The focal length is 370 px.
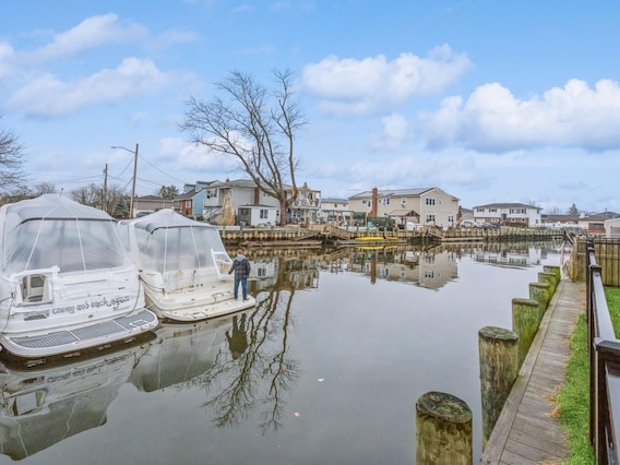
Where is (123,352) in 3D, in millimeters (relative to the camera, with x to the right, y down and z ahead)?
(-3665, 2351, 7320)

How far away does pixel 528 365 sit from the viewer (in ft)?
16.6

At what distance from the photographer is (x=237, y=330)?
8.86 m

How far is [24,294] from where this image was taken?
804 cm

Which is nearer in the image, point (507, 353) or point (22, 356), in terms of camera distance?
point (507, 353)

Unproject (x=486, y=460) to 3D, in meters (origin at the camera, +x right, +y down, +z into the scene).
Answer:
(1.53, 1.98, 3.26)

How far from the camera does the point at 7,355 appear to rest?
685 centimetres

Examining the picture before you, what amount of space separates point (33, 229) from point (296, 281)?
388 inches

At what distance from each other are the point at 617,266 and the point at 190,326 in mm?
11045

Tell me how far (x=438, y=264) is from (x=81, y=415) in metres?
21.2

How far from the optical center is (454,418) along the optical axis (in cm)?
260

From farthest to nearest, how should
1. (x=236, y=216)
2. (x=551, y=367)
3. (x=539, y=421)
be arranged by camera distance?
(x=236, y=216) → (x=551, y=367) → (x=539, y=421)

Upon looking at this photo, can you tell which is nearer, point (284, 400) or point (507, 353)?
point (507, 353)

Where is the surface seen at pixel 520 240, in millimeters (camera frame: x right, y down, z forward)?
(29582, 1157, 52818)

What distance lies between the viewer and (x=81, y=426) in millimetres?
4863

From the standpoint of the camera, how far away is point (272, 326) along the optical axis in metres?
9.23

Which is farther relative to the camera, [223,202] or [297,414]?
[223,202]

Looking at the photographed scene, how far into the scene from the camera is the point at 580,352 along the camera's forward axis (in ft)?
17.5

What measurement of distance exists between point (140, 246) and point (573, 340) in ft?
33.7

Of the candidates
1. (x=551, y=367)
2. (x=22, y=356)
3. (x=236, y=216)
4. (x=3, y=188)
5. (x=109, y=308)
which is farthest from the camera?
(x=236, y=216)

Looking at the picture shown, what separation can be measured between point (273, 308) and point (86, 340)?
5.05 meters

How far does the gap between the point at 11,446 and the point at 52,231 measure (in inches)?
188

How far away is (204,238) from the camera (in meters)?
11.3
